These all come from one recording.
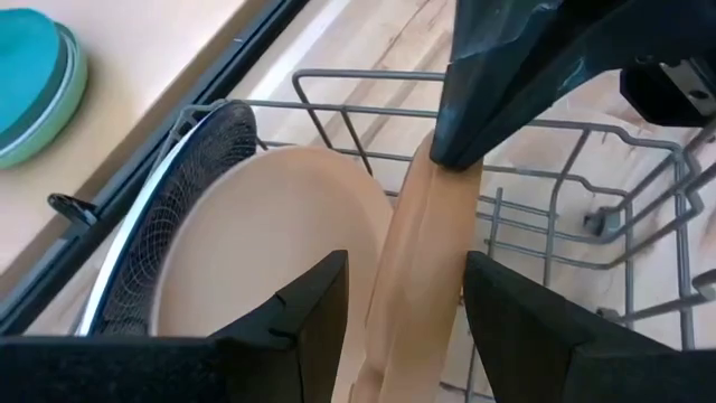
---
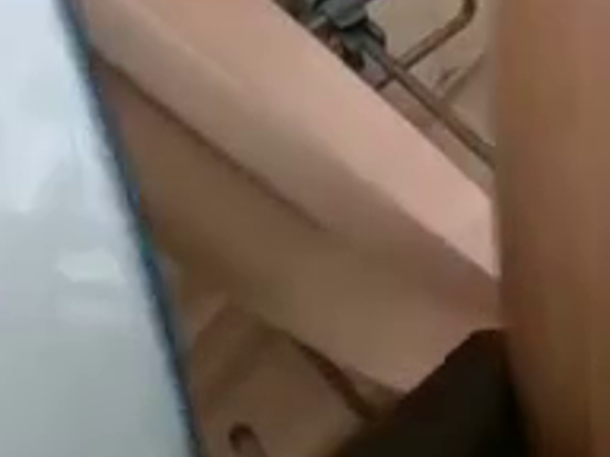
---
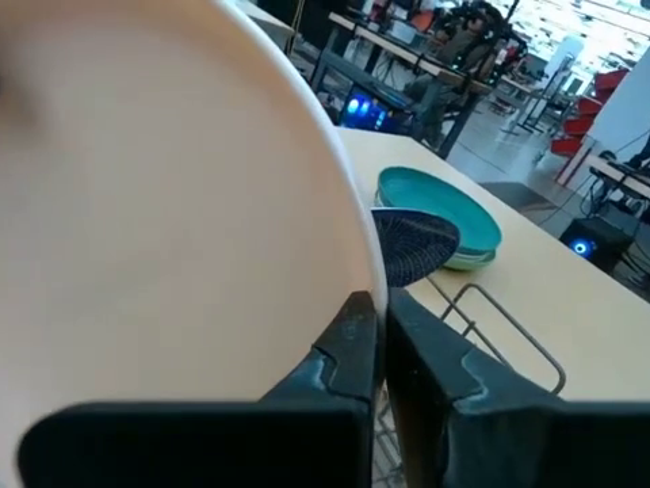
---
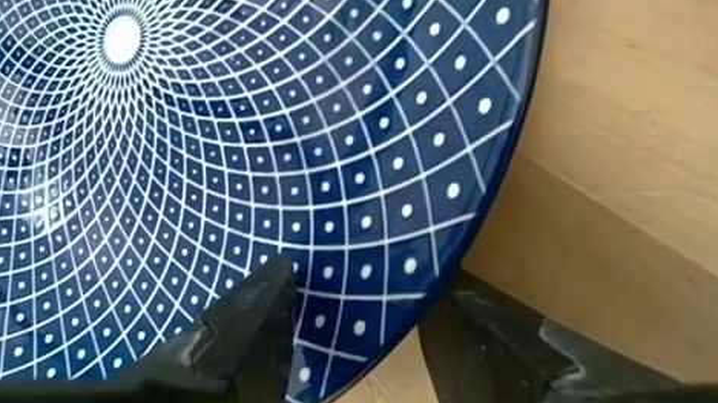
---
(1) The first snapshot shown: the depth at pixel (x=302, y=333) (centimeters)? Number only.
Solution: 6.2
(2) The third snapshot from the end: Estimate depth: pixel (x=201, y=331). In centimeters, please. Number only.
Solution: 27.8
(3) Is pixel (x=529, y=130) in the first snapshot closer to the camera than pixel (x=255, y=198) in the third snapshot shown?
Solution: No.
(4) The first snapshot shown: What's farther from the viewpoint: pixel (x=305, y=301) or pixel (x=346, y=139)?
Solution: pixel (x=346, y=139)
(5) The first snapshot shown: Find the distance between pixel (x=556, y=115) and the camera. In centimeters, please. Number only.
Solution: 32.8
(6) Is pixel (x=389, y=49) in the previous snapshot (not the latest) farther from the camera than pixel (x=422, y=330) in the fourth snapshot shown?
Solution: Yes.
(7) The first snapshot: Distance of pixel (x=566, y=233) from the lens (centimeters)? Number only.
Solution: 29.4
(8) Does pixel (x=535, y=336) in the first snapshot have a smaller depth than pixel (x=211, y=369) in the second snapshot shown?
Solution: Yes.
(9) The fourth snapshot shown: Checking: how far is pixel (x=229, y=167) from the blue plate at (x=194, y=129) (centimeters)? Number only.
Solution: 1.6
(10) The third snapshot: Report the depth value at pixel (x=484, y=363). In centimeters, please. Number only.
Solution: 6.8
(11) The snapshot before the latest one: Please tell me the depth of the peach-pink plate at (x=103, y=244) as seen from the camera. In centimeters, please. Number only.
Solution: 13.9
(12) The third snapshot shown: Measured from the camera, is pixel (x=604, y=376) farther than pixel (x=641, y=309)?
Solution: No.
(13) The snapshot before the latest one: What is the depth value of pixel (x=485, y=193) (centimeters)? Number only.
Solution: 129.7
